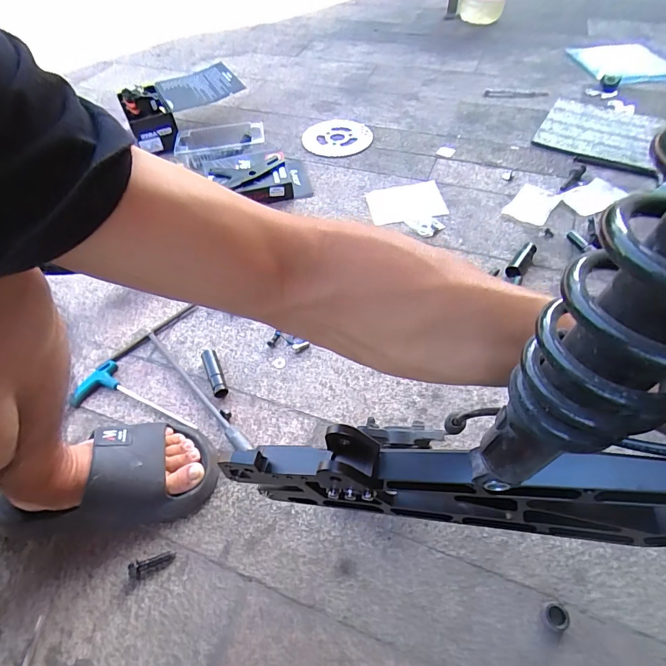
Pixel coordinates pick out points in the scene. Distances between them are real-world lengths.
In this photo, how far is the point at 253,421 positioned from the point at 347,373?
14.8cm

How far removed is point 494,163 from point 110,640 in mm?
1015

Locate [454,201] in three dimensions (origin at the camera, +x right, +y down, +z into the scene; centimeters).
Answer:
(24.5, -26.6, 81.0)

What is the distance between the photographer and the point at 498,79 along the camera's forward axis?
1123 millimetres

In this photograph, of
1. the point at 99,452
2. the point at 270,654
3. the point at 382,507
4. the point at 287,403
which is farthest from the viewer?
the point at 287,403

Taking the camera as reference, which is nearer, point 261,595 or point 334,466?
point 334,466

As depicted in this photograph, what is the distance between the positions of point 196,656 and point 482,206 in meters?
0.836

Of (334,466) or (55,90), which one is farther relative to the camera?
(334,466)

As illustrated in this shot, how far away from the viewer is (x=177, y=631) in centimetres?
41.3

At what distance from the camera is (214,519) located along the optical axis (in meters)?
0.478

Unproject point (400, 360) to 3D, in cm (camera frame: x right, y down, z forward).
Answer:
(4.3, 1.8, 25.5)

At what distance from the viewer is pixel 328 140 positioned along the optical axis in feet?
3.197

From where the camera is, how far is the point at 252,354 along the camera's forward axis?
0.619m

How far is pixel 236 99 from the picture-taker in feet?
3.503

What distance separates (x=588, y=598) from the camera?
410 millimetres

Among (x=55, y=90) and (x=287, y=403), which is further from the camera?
(x=287, y=403)

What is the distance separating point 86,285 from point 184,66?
0.980m

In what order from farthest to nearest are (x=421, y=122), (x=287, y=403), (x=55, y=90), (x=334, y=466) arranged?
(x=421, y=122)
(x=287, y=403)
(x=334, y=466)
(x=55, y=90)

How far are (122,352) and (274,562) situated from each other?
39.1 cm

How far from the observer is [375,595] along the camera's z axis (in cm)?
42.4

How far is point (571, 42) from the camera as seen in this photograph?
1.342 meters

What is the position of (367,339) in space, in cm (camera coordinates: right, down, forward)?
(2.2, 0.4, 24.8)

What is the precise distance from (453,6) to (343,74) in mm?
688
